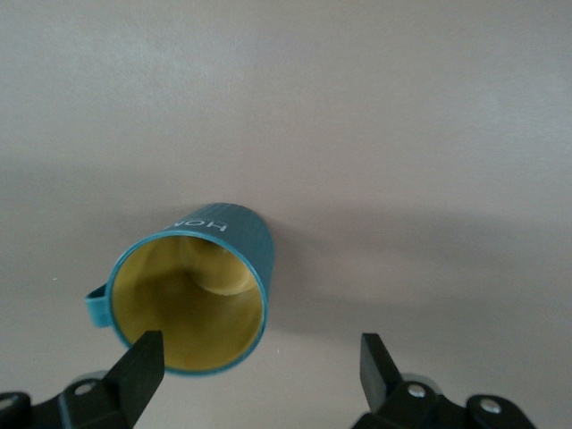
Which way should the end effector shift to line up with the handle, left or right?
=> left
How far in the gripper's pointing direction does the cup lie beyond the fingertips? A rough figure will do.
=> 4 inches
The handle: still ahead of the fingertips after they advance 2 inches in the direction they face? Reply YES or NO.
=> NO
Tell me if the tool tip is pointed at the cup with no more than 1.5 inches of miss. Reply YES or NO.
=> NO
